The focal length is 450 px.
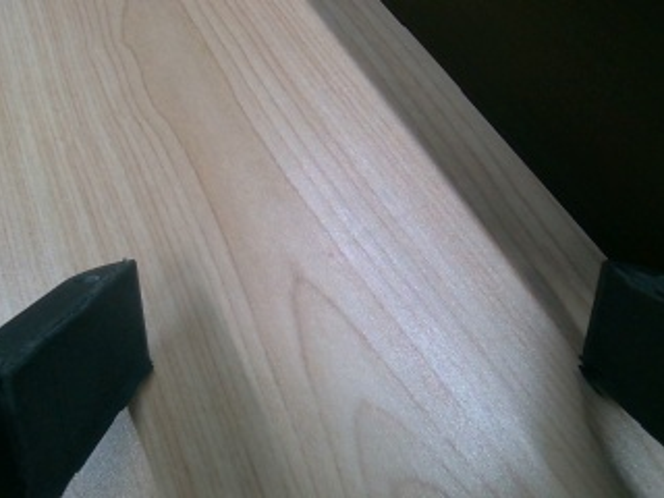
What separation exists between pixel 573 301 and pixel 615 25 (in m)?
0.056

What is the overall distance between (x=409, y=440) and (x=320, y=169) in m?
0.068

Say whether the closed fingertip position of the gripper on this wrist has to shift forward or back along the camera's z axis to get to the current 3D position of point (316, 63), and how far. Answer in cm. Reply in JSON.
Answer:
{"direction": "forward", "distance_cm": 2.3}

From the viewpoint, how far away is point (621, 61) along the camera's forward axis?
0.084m

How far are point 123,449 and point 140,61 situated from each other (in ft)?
0.363

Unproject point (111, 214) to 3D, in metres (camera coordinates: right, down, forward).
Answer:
(-0.056, -0.009, 0.113)

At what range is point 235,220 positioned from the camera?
0.365 feet

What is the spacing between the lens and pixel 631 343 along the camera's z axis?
0.072 m

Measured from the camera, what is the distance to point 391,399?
9.2cm

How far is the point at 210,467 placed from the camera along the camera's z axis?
87 millimetres

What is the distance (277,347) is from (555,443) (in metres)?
0.058

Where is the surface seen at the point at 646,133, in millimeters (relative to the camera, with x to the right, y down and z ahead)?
(60, -22, 86)

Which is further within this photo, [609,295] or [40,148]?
[40,148]

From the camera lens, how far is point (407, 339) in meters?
0.097

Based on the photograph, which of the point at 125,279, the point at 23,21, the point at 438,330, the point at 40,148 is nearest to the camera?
the point at 125,279

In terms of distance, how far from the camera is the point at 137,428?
0.296 feet

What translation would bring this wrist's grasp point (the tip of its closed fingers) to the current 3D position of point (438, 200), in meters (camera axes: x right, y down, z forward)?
(0.019, -0.019, 0.001)

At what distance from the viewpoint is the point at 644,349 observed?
7.0 centimetres

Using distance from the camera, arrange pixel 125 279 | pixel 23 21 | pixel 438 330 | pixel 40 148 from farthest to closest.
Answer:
pixel 23 21
pixel 40 148
pixel 438 330
pixel 125 279

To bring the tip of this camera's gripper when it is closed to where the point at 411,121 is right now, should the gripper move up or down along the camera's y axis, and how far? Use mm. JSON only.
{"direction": "up", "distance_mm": 42}

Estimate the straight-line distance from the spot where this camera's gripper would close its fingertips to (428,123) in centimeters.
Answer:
4.7

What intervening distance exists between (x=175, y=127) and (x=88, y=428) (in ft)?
0.277

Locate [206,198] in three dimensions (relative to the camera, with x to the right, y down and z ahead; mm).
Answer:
(-32, -13, 114)

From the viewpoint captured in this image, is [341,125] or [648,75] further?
[341,125]

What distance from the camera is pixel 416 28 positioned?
0.449 feet
